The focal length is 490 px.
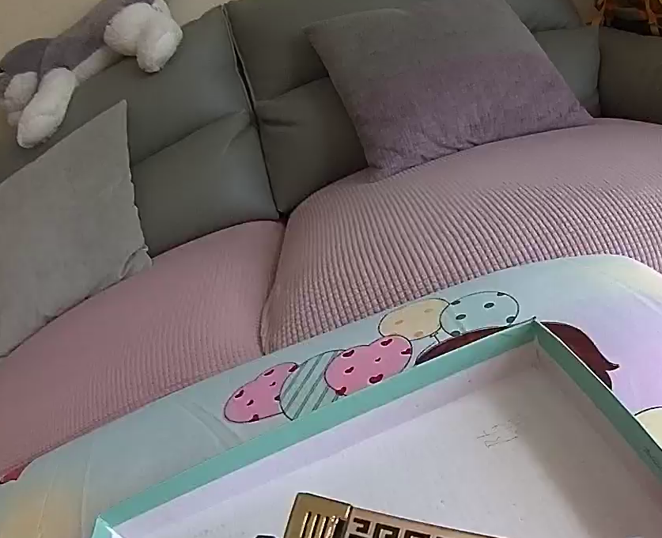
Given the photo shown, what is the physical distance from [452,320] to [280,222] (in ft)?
2.272

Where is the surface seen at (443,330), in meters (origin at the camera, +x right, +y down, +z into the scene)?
(0.078, 0.042, 0.330)

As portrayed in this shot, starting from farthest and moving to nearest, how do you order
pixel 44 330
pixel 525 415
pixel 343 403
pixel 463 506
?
pixel 44 330 → pixel 343 403 → pixel 525 415 → pixel 463 506

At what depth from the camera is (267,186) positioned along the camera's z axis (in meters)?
0.984

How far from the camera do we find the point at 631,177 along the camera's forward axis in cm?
49.8

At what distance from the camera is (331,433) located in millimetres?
255

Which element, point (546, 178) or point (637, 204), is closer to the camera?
point (637, 204)

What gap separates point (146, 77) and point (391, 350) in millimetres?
935

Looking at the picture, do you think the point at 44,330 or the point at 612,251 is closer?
the point at 612,251

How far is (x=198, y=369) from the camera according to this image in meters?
0.479

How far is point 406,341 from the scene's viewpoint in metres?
0.336

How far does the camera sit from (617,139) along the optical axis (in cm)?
63.5

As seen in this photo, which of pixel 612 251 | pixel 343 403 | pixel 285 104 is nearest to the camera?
pixel 343 403

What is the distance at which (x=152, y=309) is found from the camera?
640 millimetres

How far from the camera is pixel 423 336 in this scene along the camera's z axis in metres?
0.333

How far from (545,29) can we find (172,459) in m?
1.105

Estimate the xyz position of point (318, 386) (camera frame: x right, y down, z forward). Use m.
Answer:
(-0.009, 0.080, 0.329)

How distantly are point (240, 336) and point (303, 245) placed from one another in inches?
6.67

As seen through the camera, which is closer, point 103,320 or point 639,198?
point 639,198

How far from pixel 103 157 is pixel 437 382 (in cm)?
88.2

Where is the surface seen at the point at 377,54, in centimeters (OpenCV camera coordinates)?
(6.0, -39.0, 81.8)

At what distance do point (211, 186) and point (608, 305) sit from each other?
0.810 m

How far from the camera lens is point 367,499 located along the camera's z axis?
22.1 cm
